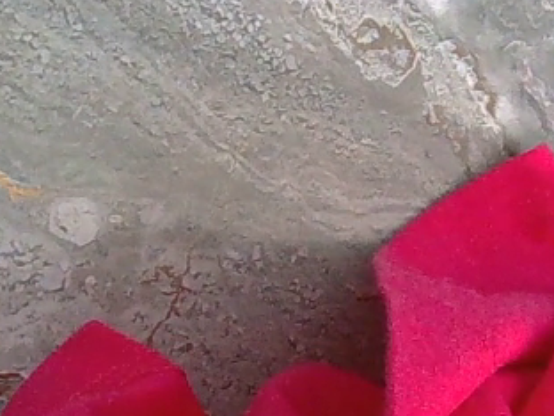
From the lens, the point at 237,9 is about 16.9 centimetres away.
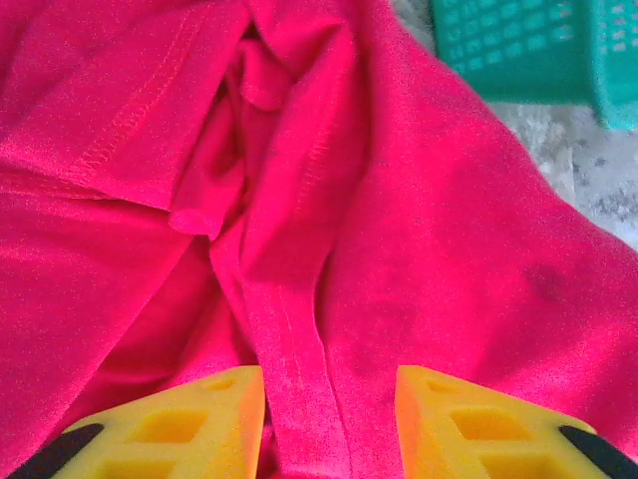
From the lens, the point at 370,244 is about 13.7 centimetres away.
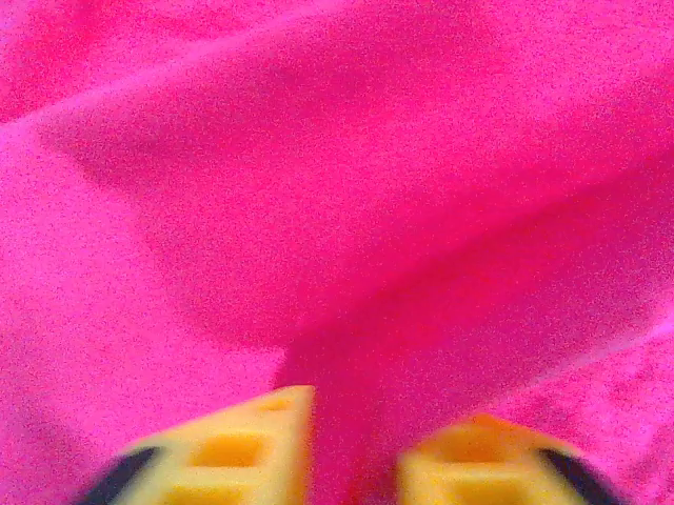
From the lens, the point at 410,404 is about 8.1 centimetres away.
